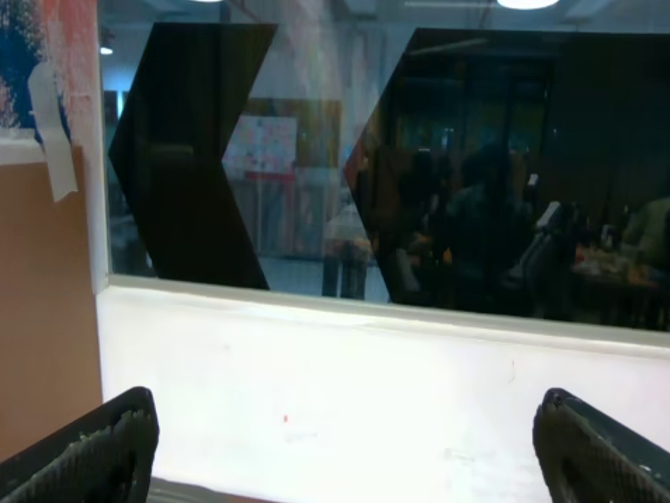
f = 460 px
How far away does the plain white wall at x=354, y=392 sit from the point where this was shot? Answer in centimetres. 74.4 cm
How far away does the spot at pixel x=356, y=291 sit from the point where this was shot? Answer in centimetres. 73.5 cm
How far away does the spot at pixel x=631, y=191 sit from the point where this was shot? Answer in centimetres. 62.1 cm
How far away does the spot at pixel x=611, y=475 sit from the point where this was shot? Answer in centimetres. 6.9 cm
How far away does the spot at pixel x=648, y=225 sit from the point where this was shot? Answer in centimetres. 62.5 cm
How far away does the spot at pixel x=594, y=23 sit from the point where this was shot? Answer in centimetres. 59.0 cm
